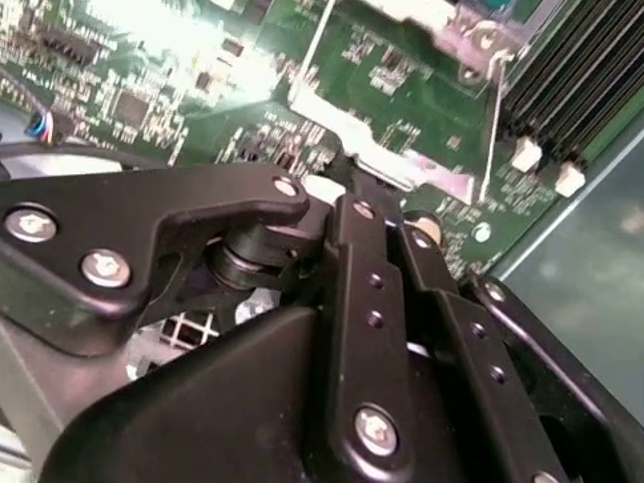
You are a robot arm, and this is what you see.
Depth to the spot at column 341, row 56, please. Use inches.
7.2 inches.
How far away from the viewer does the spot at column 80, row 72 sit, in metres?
0.186 metres.
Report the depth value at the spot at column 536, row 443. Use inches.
3.1 inches.
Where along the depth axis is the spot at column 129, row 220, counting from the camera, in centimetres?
8.5 centimetres.
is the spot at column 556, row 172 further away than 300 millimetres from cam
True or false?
False.
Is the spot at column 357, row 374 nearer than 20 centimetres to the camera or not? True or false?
True.
